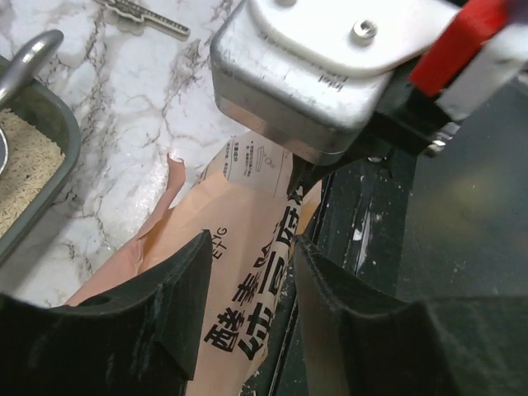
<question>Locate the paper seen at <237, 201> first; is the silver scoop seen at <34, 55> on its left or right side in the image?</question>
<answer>Left</answer>
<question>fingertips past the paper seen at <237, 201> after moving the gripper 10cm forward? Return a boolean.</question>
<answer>True</answer>
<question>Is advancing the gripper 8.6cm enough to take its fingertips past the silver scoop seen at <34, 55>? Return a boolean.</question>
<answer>False</answer>
